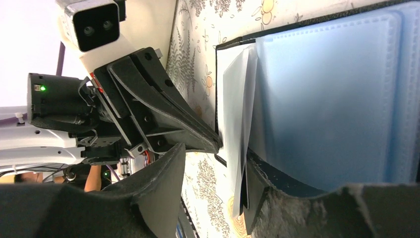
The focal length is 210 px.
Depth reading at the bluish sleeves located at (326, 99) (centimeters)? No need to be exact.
10
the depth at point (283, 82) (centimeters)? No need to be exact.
12
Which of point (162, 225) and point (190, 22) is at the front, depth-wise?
point (162, 225)
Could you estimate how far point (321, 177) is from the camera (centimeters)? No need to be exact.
10
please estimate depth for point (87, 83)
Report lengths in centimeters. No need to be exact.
26
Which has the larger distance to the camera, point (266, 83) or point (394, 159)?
point (266, 83)
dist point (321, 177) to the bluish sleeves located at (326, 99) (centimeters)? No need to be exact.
4
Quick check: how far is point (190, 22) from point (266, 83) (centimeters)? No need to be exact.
15
